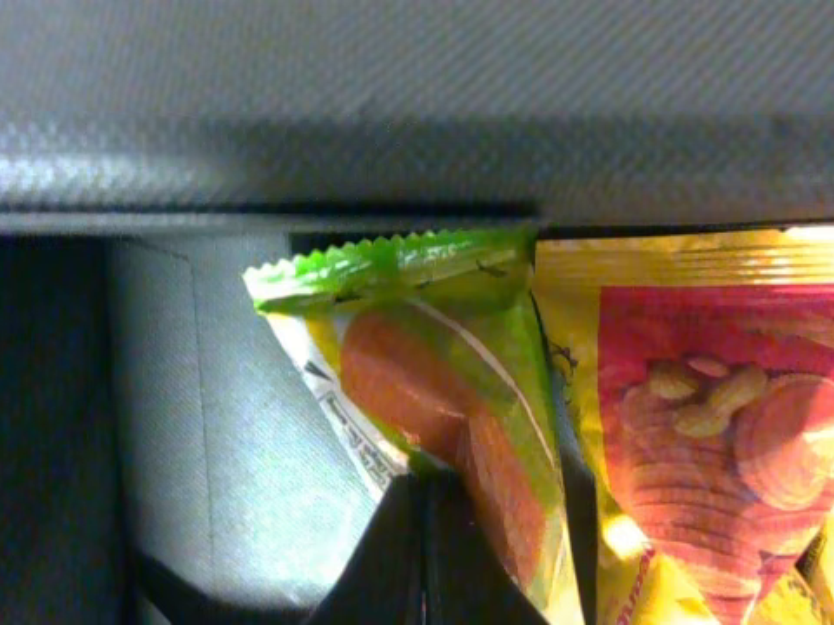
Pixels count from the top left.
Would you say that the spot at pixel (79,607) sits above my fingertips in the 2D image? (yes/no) No
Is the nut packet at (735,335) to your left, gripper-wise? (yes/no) No
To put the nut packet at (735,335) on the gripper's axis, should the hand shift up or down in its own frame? Up
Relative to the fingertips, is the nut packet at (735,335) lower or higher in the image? Higher
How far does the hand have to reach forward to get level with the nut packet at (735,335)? 0.3 in
